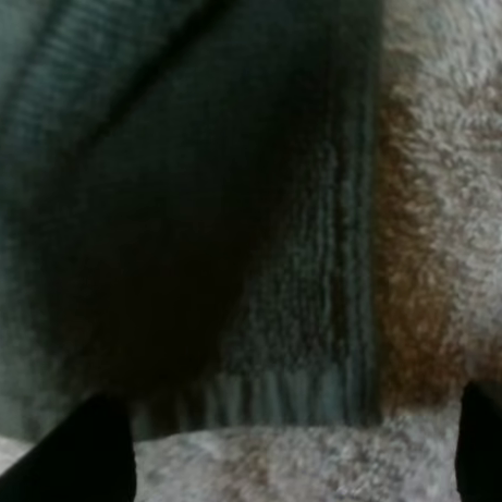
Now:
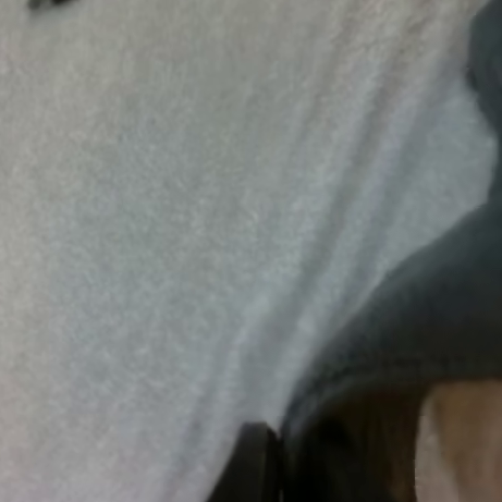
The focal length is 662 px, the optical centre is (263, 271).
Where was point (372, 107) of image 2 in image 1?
out of view
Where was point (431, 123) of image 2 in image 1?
out of view
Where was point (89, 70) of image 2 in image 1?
out of view
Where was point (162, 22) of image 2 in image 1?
out of view
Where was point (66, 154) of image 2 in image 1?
out of view
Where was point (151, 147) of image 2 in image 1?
out of view
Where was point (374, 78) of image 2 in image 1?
out of view
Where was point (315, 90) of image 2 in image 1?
out of view
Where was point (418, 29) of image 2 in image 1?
out of view
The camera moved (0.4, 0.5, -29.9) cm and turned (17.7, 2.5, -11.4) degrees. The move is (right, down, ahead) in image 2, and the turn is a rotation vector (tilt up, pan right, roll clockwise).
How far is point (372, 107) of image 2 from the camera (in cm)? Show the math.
In image 1: out of view, so can't triangulate
Estimated depth: about 41.6 cm
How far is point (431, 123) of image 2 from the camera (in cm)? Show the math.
In image 1: out of view, so can't triangulate
Estimated depth: about 40.6 cm
